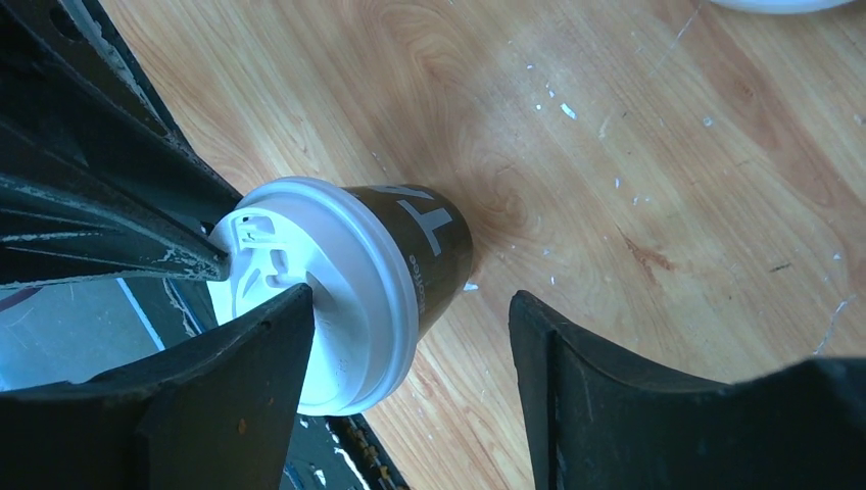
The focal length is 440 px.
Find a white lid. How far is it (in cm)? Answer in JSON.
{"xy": [301, 235], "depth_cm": 13.9}
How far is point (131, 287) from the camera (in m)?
0.373
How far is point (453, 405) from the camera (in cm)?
25.6
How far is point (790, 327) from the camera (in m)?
0.175
